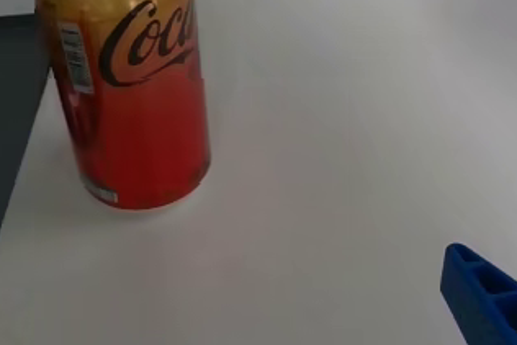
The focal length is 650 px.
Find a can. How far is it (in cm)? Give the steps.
Position in the image: (120, 33)
Endpoints: (54, 73), (198, 58)
Span in the image = sqrt((198 - 54)^2 + (73 - 58)^2) = 145 px
True span: about 5.8 cm
Distance from the camera = focal length * true span / span in the image = 650 * 5.8 / 145 = 26.0 cm
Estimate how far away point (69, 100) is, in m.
0.265
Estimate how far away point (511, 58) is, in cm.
39.4
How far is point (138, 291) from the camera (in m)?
0.254
